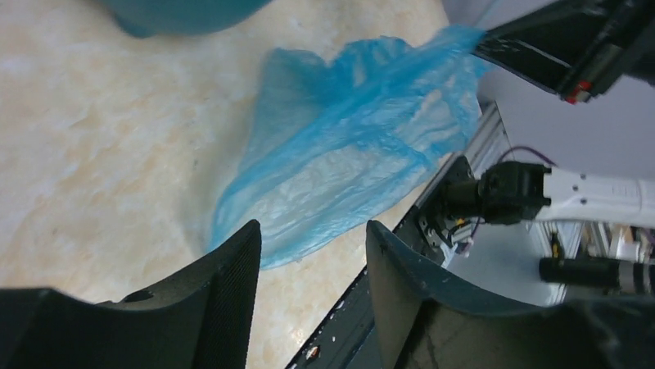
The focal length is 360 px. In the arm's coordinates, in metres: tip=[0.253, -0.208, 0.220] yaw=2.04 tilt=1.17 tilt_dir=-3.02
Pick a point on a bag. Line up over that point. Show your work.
Bag: pixel (362, 117)
Spot straight below the gripper: (165, 237)
Offset right in the picture ≈ 0.137 m
Offset up in the picture ≈ 0.112 m
Picture right, in the arm's axes = (cos(yaw), sin(yaw)) = (cos(2.04), sin(2.04)) = (-0.452, 0.892)
Picture up, in the arm's axes = (-sin(yaw), cos(yaw)) = (-0.892, -0.452)
Move = offset right · picture right + offset up · picture up = 0.137 · (-0.452, 0.892) + 0.112 · (-0.892, -0.452) = (-0.162, 0.072) m
Target = tip + move = (0.253, -0.208) + (-0.162, 0.072) = (0.091, -0.136) m
Distance to move = √((-0.162)² + 0.072²) = 0.177 m
Already lined up (within 0.02 m)? 0.177 ≥ 0.02, so no
